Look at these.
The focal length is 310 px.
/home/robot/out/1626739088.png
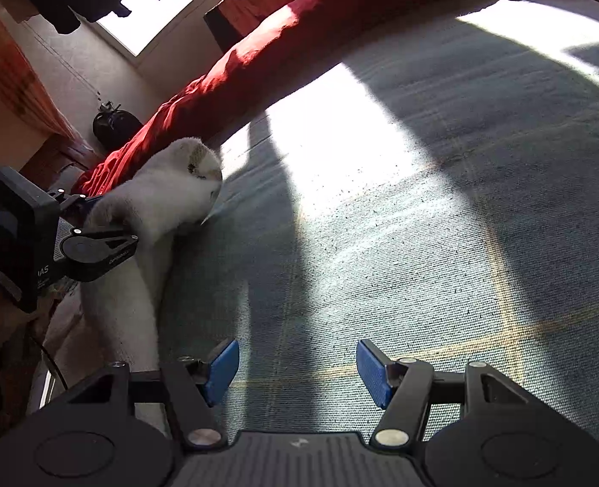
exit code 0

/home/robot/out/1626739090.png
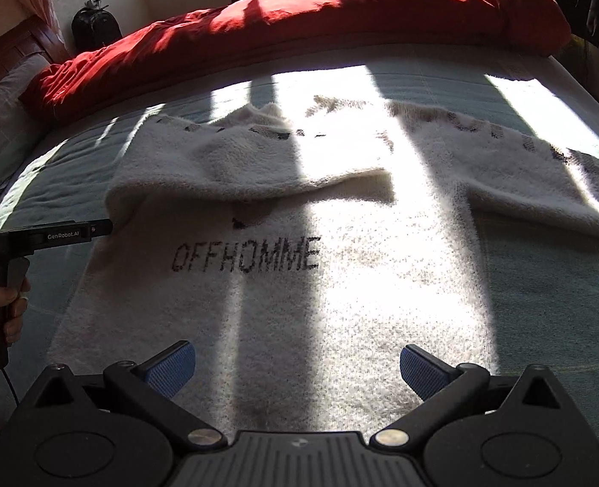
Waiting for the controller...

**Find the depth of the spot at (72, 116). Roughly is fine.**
Approx. 33 in.

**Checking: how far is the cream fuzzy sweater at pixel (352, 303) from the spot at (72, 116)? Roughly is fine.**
Approx. 45 in.

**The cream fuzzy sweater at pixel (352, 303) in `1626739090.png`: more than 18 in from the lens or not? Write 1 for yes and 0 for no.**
0

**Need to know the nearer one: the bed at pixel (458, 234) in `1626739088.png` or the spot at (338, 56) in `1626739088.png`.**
The bed at pixel (458, 234) in `1626739088.png`.

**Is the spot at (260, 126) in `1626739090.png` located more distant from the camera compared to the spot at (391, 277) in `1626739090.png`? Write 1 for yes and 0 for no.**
1

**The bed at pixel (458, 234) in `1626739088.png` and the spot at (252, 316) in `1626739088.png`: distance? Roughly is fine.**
Approx. 7 in.

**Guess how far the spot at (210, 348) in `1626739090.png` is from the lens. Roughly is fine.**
Approx. 10 in.

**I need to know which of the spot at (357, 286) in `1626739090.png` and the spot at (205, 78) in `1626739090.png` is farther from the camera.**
The spot at (205, 78) in `1626739090.png`.

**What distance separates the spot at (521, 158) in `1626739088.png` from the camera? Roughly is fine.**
Approx. 7 in.

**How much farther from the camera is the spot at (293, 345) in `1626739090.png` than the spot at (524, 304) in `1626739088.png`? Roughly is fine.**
4 in.

